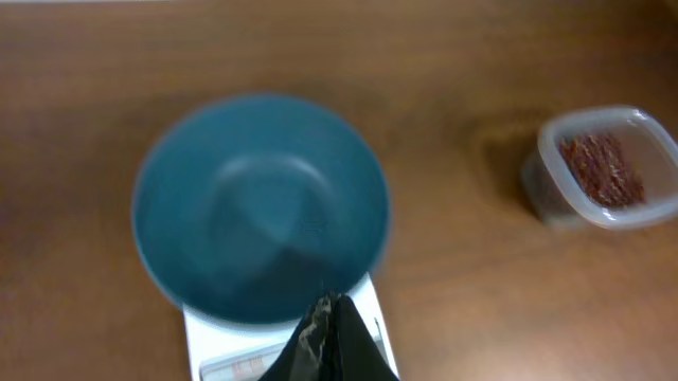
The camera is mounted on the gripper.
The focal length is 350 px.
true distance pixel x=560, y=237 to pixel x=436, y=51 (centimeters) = 28
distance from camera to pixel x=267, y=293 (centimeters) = 26
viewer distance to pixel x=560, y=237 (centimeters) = 38
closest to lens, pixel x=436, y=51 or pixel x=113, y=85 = pixel x=113, y=85
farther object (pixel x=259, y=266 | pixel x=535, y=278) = pixel x=535, y=278
